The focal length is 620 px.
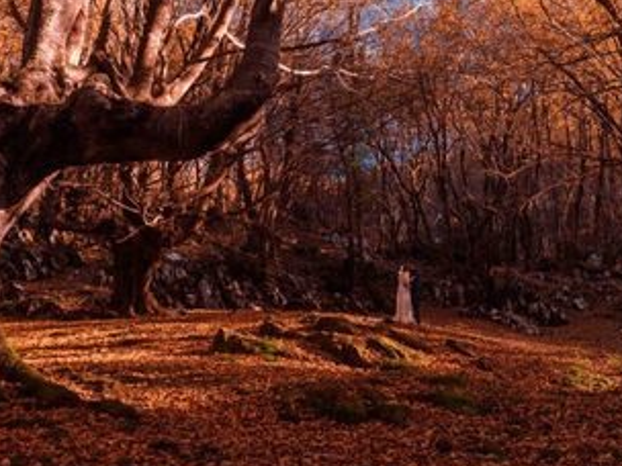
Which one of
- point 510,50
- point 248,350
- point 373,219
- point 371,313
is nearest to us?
point 248,350

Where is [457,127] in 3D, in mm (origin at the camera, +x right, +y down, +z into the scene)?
(5509, -3941, 22489)

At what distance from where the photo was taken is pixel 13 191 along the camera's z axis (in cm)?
606

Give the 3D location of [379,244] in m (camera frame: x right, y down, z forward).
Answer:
(3.74, 0.54, 32.51)

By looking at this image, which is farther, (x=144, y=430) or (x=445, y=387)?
(x=445, y=387)

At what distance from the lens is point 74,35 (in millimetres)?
6654

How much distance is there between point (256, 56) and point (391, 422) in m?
3.15

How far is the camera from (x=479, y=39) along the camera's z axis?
59.2ft

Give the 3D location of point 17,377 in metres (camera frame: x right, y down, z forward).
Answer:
(-2.36, 1.17, 5.80)

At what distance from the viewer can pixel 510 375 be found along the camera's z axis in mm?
8398

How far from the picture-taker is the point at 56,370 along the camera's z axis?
6.81 metres

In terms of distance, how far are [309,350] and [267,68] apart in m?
4.87

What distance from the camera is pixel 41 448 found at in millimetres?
4249

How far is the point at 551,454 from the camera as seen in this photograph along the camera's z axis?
450cm

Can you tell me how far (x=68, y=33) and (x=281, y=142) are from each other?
1281 cm

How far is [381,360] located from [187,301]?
10.8 m

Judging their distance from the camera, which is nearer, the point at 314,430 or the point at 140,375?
the point at 314,430

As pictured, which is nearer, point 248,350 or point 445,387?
point 445,387

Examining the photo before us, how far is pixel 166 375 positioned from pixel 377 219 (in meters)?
29.1

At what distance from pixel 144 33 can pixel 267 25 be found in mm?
2534

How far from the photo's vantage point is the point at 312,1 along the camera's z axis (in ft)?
46.8

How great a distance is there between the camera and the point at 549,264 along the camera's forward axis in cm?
2607

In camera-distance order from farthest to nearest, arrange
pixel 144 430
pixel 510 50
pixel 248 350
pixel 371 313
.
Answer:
pixel 371 313 > pixel 510 50 > pixel 248 350 > pixel 144 430
